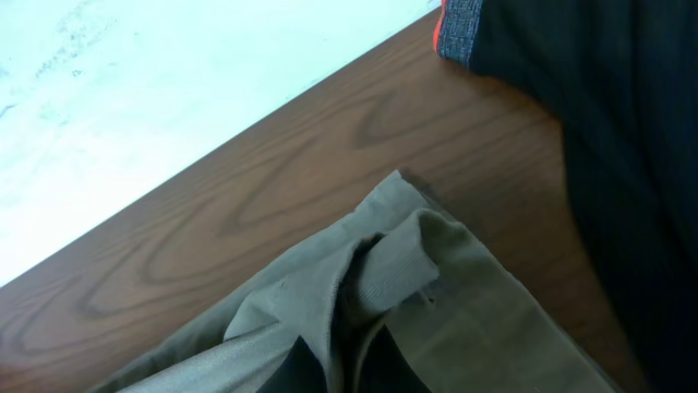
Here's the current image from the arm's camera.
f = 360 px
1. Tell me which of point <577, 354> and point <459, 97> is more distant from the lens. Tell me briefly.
Comparing how far point <577, 354> and point <459, 97> are from the camera, the farther is point <459, 97>.
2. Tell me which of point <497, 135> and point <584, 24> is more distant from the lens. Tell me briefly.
Comparing how far point <497, 135> and point <584, 24> are from the camera, the farther is point <497, 135>.
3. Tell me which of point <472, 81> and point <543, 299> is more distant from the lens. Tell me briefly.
Comparing how far point <472, 81> and point <543, 299> are from the camera, the farther is point <472, 81>.
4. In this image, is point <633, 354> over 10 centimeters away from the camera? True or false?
true
